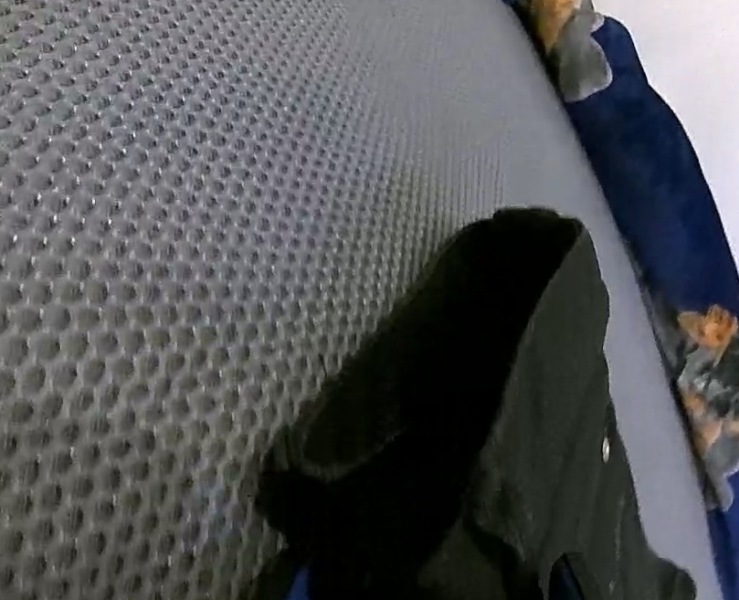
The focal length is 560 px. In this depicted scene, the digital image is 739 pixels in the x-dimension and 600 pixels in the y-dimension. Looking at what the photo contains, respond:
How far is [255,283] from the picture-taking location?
0.132m

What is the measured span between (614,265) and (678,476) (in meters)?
0.230

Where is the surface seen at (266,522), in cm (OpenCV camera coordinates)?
(-2.3, 4.6, 11.1)

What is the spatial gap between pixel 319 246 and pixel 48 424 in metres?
0.091

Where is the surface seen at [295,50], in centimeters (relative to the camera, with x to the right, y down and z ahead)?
(-2.7, -8.7, 18.0)

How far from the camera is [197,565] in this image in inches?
3.71

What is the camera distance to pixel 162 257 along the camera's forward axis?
11.2 centimetres

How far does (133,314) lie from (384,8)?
0.213 m

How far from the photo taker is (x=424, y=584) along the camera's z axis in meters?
0.087

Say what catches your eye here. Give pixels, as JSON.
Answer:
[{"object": "raised black fabric", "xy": [448, 457]}]

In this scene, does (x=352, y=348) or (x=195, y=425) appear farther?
(x=352, y=348)

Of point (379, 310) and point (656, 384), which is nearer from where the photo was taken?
point (379, 310)

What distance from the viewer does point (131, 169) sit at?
0.372 ft

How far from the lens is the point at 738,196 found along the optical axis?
55.0 cm

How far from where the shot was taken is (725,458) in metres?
0.557

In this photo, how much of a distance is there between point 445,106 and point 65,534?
0.247 m

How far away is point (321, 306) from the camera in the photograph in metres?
0.148

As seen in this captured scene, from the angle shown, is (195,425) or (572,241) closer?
(195,425)
